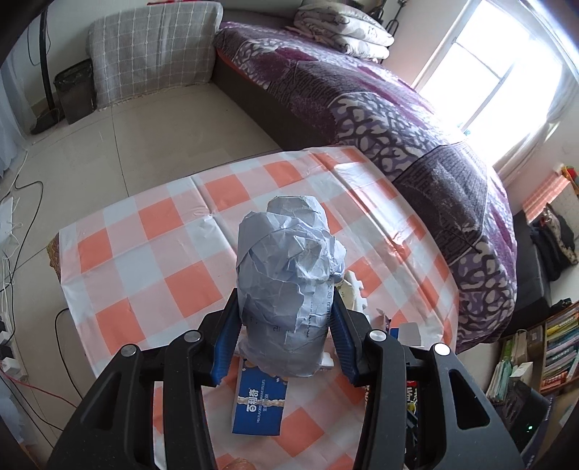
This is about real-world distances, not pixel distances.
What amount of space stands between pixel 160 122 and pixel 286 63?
573 mm

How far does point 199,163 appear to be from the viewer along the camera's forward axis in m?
0.711

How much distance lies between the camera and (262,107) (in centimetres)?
80.1

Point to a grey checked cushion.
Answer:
(152, 47)

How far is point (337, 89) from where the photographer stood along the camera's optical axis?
555 mm

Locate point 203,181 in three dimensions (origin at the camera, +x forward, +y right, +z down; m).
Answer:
(0.332, -0.131, -0.093)

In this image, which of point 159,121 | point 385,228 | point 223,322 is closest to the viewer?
point 223,322

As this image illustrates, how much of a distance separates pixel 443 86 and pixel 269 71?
2.260m

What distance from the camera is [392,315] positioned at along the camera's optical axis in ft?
1.062

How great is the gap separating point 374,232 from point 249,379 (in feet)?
1.038

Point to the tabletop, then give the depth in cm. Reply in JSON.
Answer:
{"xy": [144, 253], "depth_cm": 25.3}

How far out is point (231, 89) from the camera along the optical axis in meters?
0.916

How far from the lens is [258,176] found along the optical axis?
0.371 meters

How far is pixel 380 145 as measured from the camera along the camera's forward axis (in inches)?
20.31

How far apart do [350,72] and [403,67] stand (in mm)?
1878

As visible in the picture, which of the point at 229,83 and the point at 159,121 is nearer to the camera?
the point at 159,121

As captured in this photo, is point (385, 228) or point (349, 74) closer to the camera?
point (385, 228)

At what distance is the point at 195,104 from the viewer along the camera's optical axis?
876mm

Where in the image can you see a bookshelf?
(543, 347)

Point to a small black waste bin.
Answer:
[74, 90]

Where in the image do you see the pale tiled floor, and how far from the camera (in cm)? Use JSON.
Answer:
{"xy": [144, 133], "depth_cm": 69.7}

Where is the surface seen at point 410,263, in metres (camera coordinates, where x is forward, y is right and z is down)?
(0.376, 0.239, 0.046)

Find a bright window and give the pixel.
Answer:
(496, 72)
